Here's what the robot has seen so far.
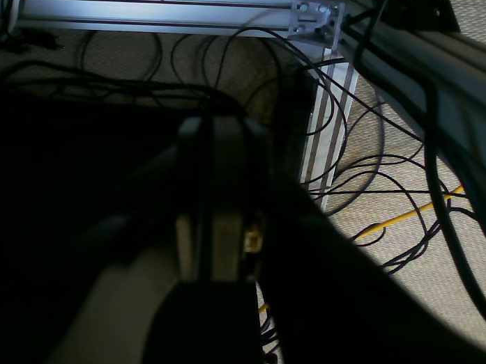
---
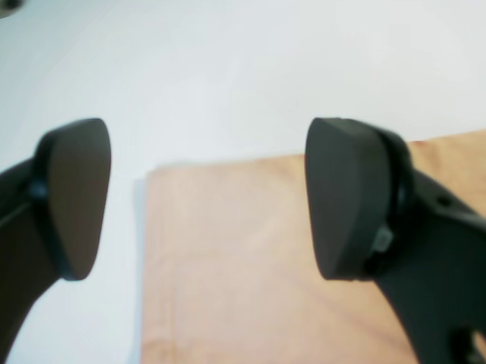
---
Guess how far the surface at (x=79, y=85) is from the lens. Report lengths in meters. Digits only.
0.374

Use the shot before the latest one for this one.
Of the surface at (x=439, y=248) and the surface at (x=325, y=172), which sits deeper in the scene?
surface at (x=439, y=248)

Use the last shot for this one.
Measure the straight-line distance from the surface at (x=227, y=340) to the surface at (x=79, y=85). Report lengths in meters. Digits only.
0.290

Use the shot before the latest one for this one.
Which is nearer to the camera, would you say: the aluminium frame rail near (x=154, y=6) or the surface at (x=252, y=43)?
aluminium frame rail near (x=154, y=6)

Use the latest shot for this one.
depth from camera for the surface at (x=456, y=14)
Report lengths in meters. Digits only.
0.397

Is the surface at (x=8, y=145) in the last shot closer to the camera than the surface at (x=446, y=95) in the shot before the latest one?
no

